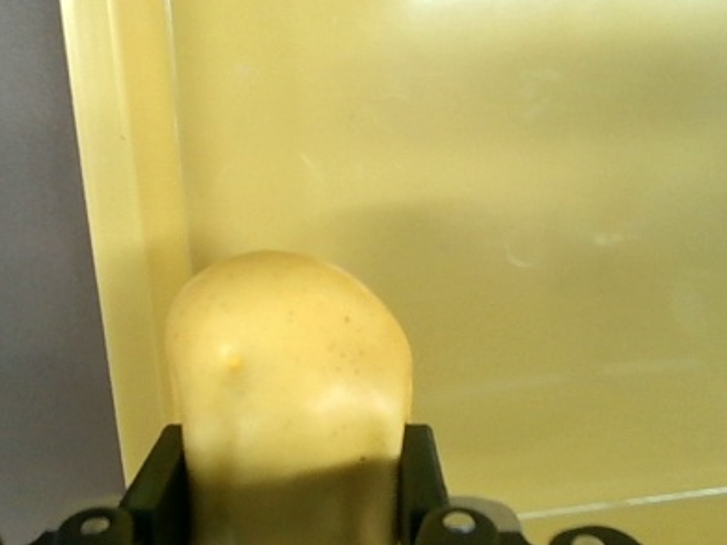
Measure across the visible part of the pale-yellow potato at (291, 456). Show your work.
Actual size ≈ 4.4 cm
Edges: (185, 456), (399, 456)
Size in the image = 399 - 185 = 214 px
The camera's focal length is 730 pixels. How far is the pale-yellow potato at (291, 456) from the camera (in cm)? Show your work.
Depth = focal length × actual size / size in the image = 730 × 4.4 / 214 = 15.0 cm
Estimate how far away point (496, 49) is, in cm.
24.1
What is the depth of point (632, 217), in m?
0.26
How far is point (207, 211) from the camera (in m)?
0.24
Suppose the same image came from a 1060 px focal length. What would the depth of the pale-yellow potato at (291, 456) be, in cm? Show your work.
Depth = focal length × actual size / size in the image = 1060 × 4.4 / 214 = 21.8 cm
